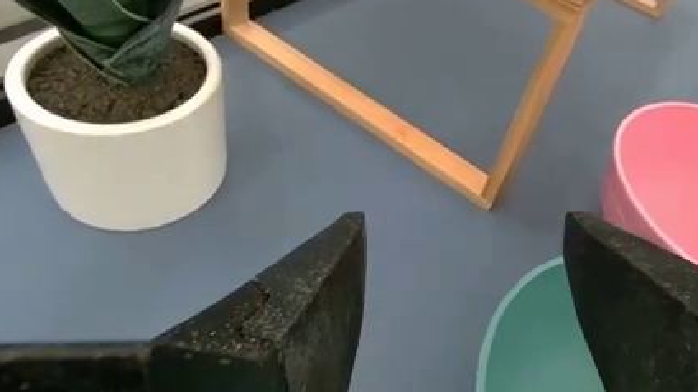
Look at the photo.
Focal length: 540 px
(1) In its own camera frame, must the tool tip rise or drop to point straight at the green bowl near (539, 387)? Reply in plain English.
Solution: Aiming the end effector at the green bowl requires, in the camera image, a move down.
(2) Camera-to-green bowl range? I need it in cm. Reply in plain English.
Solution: Looking through the camera, the green bowl is about 25.4cm away.
